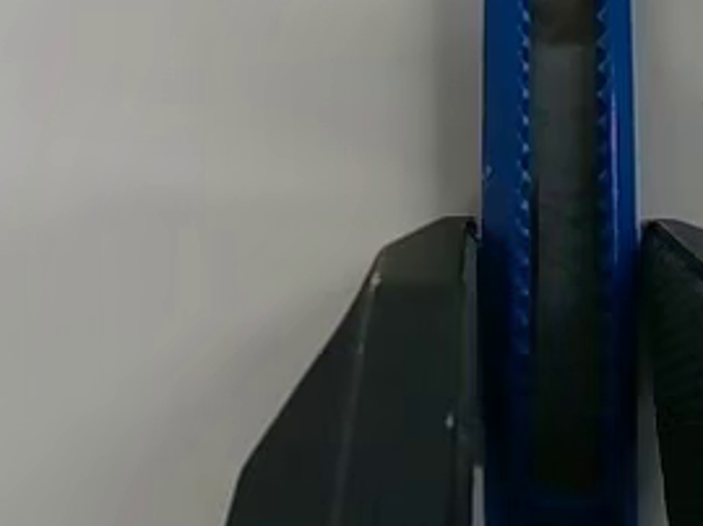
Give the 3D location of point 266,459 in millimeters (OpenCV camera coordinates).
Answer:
(-5, 13, 69)

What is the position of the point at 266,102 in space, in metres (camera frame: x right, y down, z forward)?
(-0.009, -0.017, 0.107)

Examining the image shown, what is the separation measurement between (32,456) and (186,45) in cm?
4.4

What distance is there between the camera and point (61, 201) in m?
0.110

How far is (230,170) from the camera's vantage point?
10.7cm

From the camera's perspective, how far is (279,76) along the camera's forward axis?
0.353ft

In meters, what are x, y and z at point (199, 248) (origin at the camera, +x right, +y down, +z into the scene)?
(-0.015, -0.002, 0.106)

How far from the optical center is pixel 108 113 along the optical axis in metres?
0.110

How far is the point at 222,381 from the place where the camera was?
10.3 cm

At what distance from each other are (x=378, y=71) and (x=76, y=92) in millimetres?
32

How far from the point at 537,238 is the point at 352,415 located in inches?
1.29

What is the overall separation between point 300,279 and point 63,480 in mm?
29

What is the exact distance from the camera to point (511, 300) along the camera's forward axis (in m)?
0.093

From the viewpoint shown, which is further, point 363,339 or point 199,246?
point 199,246

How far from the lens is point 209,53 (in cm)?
10.9

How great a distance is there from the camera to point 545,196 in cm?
9.4

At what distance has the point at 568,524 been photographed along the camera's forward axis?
0.090 metres

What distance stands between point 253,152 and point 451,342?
0.043m

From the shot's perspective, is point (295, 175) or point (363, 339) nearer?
point (363, 339)
